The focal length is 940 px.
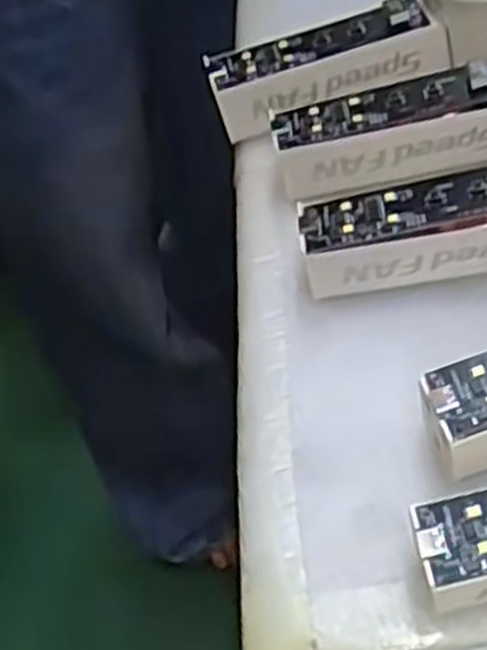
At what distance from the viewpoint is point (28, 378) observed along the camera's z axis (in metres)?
1.081

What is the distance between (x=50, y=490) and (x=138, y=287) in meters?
0.481

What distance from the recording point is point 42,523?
1097 mm

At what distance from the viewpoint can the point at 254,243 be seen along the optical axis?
1.226 ft

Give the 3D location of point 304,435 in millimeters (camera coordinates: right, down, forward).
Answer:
(21, 38, 317)

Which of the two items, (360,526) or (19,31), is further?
(19,31)

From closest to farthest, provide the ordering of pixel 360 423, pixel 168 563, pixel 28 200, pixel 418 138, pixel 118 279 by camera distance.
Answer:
pixel 360 423 < pixel 418 138 < pixel 28 200 < pixel 118 279 < pixel 168 563

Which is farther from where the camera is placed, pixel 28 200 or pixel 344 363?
pixel 28 200

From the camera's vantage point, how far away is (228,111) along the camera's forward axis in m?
0.396

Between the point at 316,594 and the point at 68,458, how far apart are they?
0.809m

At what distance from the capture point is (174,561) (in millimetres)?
1043

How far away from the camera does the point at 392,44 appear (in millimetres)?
380

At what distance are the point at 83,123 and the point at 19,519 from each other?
0.682 metres

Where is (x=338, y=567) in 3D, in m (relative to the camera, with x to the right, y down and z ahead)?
(0.029, 0.075, 0.288)

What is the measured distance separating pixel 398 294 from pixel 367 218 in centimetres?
3.5

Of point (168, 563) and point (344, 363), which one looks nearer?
point (344, 363)

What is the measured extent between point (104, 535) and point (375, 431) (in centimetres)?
80.2

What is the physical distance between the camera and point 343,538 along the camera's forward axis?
0.962 feet

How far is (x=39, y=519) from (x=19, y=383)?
0.157 m

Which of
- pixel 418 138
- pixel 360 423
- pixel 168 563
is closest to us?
pixel 360 423

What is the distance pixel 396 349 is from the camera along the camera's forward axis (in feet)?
1.080

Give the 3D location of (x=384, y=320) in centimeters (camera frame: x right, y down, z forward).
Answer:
(5.2, -0.1, 34.0)

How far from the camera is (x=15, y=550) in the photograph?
3.671 feet
